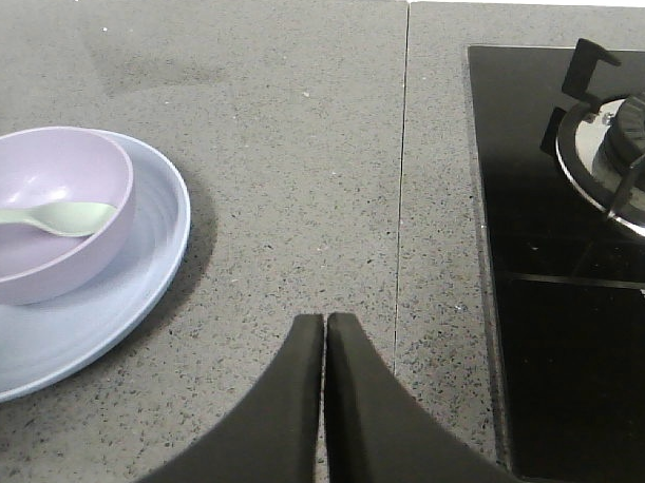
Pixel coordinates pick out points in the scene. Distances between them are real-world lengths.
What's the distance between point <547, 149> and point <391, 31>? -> ~9.2 in.
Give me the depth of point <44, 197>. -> ~15.1 in.
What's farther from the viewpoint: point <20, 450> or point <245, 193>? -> Point <245, 193>.
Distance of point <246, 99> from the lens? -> ~19.0 in.
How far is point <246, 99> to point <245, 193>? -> ~5.0 in.
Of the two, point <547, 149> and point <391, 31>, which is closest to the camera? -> Point <547, 149>.
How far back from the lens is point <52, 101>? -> ~19.4 in.
